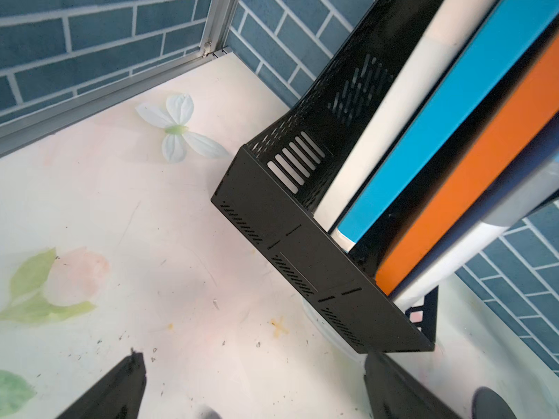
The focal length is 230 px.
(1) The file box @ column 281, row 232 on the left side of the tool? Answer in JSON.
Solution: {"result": false}
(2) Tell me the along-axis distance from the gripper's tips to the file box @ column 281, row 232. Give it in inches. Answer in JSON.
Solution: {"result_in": 6.0}
